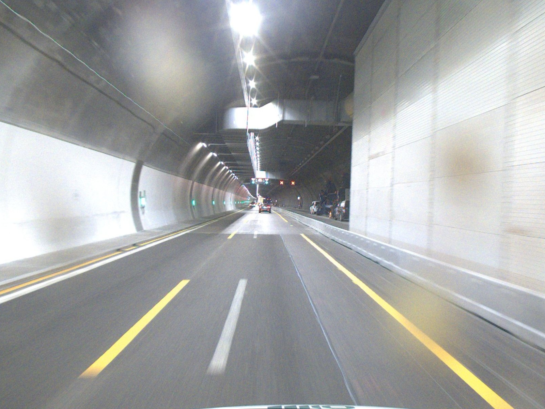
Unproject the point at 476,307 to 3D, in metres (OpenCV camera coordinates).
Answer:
(2.89, 1.40, 7.77)

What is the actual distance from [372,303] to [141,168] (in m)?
19.9

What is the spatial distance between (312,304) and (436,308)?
179cm

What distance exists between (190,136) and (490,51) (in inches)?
975

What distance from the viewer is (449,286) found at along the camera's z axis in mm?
8968

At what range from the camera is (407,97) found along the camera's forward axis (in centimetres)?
1530

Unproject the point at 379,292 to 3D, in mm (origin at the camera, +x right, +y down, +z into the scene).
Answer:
(1830, 1430, 9394)

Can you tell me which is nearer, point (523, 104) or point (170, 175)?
point (523, 104)

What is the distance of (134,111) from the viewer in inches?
810

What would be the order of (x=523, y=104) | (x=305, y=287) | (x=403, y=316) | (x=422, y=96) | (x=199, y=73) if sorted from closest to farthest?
(x=403, y=316)
(x=523, y=104)
(x=305, y=287)
(x=422, y=96)
(x=199, y=73)

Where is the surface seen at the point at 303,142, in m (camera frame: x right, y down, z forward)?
(3.50, -6.58, 61.72)

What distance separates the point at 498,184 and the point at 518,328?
328cm

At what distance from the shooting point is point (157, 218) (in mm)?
30183

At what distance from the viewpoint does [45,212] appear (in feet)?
49.4

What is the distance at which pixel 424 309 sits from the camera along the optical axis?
787cm

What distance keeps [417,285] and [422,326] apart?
11.4 ft

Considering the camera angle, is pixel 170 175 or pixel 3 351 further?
pixel 170 175

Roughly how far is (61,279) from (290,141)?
52709 mm

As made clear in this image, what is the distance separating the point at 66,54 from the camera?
13098 millimetres

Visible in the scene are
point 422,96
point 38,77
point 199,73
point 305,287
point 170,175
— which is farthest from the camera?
point 170,175

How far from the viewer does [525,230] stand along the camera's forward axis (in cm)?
812

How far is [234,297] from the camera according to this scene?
349 inches

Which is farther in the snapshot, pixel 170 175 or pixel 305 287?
pixel 170 175
